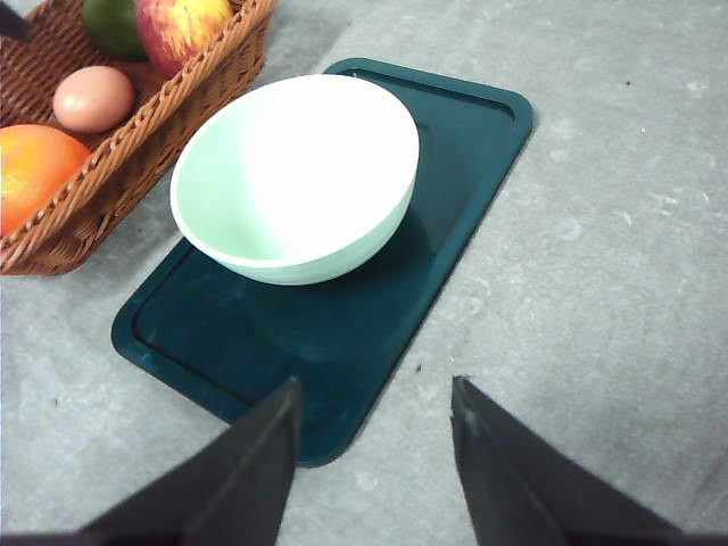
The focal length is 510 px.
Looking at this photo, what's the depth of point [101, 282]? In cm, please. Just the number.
32.9
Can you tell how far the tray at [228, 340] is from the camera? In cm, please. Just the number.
28.8
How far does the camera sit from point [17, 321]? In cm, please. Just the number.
32.4
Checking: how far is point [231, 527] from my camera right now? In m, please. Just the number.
0.078
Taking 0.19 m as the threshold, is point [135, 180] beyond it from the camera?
Yes
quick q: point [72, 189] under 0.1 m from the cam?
No
